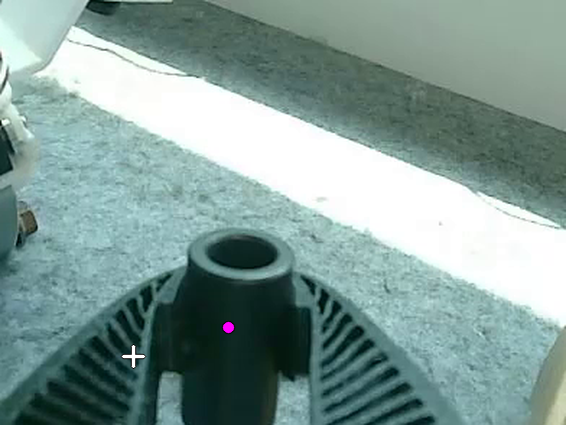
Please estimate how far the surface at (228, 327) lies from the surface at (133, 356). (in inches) The distance is about 0.8 in.
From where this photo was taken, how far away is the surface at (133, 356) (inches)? 4.0 in.
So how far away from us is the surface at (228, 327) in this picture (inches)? 4.6 in.
